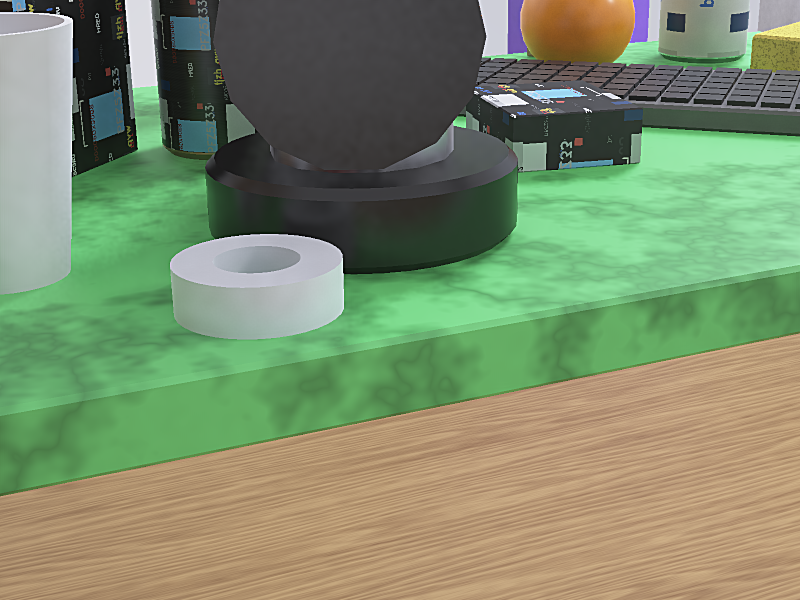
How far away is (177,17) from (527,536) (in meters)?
1.432

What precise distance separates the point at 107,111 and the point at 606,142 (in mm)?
265

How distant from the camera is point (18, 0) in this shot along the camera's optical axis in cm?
60.2

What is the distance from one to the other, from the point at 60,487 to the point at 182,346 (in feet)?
5.893

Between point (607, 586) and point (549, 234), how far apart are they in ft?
4.500

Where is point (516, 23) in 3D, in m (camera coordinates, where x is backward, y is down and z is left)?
(-3.415, -0.742, -0.313)

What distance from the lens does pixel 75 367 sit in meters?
0.420

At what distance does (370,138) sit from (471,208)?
0.050 m

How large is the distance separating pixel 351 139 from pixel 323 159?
0.014m

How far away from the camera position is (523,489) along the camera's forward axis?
82.86 inches

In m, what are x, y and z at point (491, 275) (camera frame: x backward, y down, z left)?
(-0.501, -0.010, -0.036)

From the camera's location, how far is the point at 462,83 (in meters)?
0.486

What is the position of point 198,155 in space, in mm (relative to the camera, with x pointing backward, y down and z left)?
(-686, -78, 109)

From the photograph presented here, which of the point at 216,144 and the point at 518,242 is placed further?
the point at 216,144

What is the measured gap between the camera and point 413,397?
0.449 meters

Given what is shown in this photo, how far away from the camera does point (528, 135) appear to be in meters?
0.647

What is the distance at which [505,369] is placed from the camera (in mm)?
462

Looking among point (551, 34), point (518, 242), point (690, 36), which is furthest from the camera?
point (690, 36)

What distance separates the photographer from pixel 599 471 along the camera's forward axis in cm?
216.0

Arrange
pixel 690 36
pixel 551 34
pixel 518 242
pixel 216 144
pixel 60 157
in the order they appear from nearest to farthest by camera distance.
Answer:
pixel 60 157
pixel 518 242
pixel 216 144
pixel 551 34
pixel 690 36

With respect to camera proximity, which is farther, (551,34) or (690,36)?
(690,36)

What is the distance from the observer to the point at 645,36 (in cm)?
322.2
